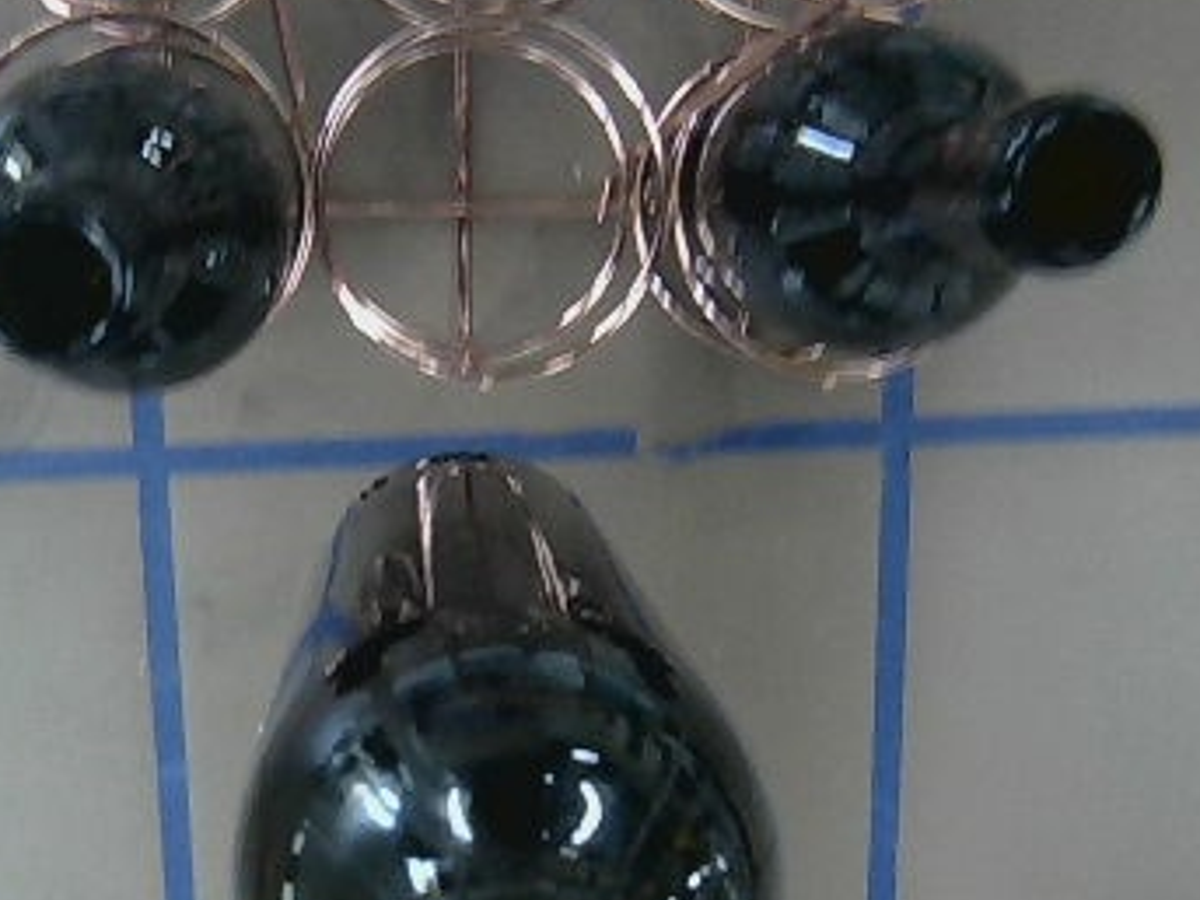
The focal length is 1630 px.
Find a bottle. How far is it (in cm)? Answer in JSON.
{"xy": [893, 180], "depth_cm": 31.8}
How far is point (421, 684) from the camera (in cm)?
20.7
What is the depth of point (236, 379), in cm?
50.7
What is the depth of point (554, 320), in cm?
50.6
